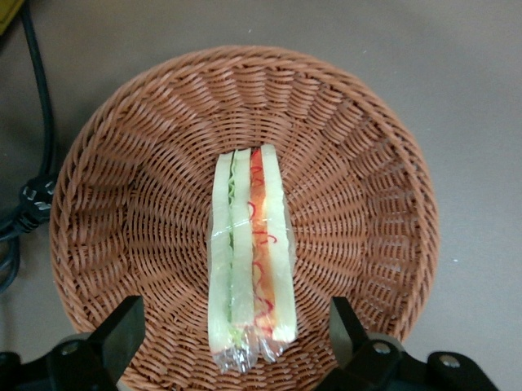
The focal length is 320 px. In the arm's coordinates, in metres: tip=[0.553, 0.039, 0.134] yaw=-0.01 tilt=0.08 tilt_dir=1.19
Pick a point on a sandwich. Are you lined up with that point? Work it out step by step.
Sandwich: at (249, 261)
Going straight down, the gripper lands at: (240, 290)
Error right in the picture ≈ 0.005 m
Error up in the picture ≈ 0.012 m
Picture right, in the arm's axes = (cos(yaw), sin(yaw)) = (cos(-0.01), sin(-0.01)) = (1.000, -0.010)
Picture up, in the arm's axes = (-sin(yaw), cos(yaw)) = (0.010, 1.000)
Move = error right * picture right + error up * picture up = 0.005 * (1.000, -0.010) + 0.012 * (0.010, 1.000) = (0.005, 0.012) m
New position = tip + move = (0.553, 0.039) + (0.005, 0.012) = (0.558, 0.051) m
Distance to move = sqrt(0.005^2 + 0.012^2) = 0.013 m
Lined up (within 0.02 m)? 0.013 < 0.02, so yes
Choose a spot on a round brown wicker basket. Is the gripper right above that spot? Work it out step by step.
Round brown wicker basket: at (367, 163)
Going straight down, the gripper lands at: (240, 290)
Error right in the picture ≈ 0.102 m
Error up in the picture ≈ 0.073 m
Picture right, in the arm's axes = (cos(yaw), sin(yaw)) = (cos(-0.01), sin(-0.01)) = (1.000, -0.010)
Picture up, in the arm's axes = (-sin(yaw), cos(yaw)) = (0.010, 1.000)
Move = error right * picture right + error up * picture up = 0.102 * (1.000, -0.010) + 0.073 * (0.010, 1.000) = (0.103, 0.072) m
New position = tip + move = (0.553, 0.039) + (0.103, 0.072) = (0.656, 0.111) m
Distance to move = sqrt(0.103^2 + 0.072^2) = 0.126 m
Lined up (within 0.02 m)? 0.126 >= 0.02, so no
